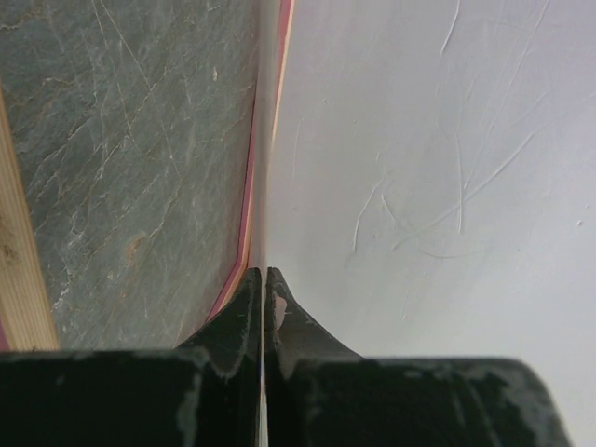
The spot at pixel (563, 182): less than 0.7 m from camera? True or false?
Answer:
true
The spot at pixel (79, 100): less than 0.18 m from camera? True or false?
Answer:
true
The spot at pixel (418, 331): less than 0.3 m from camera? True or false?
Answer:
false
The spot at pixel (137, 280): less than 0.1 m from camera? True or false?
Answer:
false
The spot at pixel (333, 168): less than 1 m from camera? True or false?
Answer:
true
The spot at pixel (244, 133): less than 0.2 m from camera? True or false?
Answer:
false
